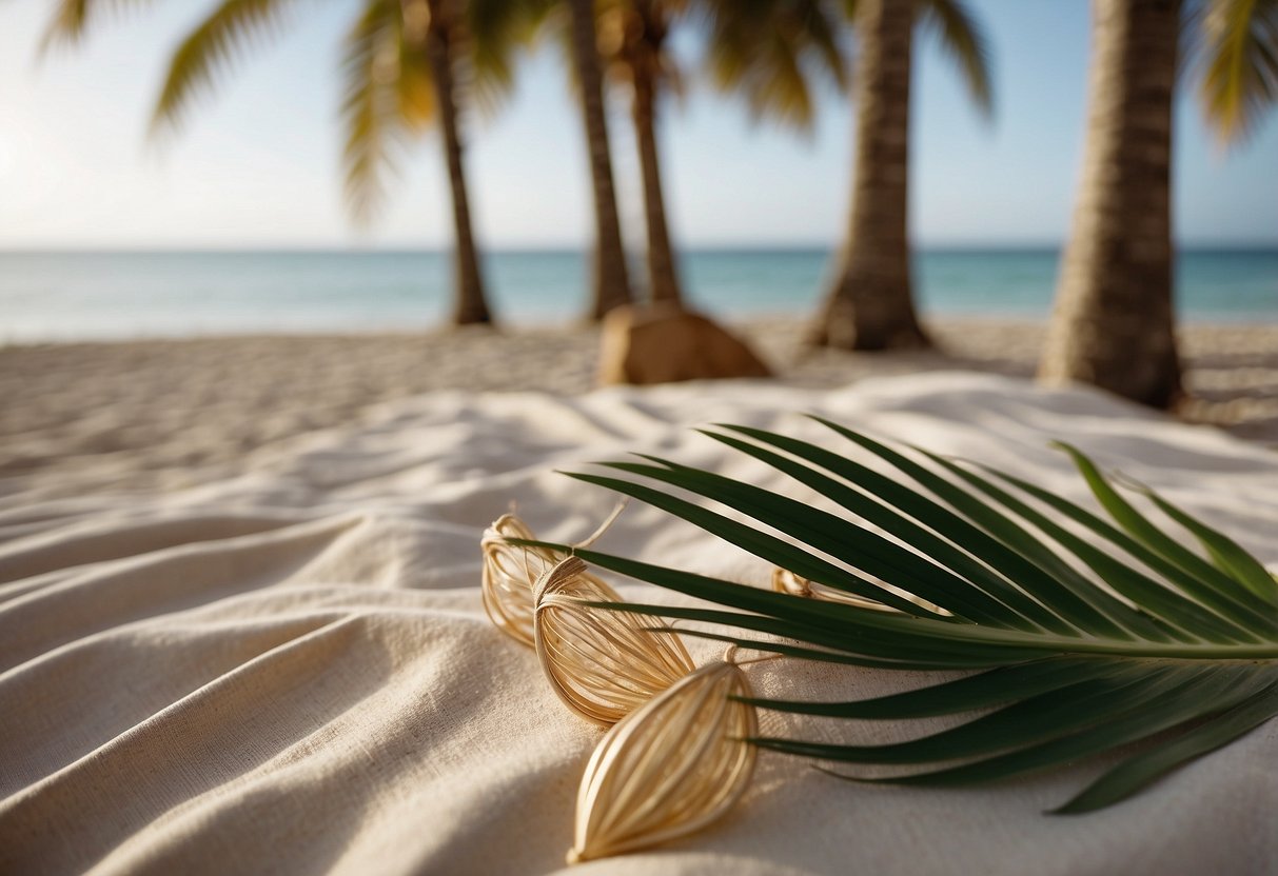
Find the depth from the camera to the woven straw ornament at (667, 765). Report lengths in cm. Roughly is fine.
Maybe 45 cm.
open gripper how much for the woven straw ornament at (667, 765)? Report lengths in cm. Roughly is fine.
It's about 7 cm across.
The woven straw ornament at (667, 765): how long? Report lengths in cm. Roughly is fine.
That's around 12 cm.
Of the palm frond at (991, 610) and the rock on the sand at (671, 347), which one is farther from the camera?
The rock on the sand, by depth.
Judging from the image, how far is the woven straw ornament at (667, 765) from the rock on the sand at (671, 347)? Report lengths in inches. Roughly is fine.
Roughly 86 in in a straight line.
